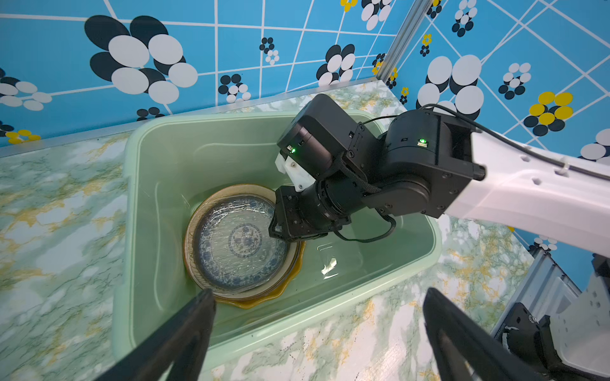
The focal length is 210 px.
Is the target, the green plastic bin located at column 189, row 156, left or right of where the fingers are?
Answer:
left
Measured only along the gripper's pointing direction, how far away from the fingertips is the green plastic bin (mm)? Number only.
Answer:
228
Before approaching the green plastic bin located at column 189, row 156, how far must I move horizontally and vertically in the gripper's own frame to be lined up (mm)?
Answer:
left: 183, down: 24
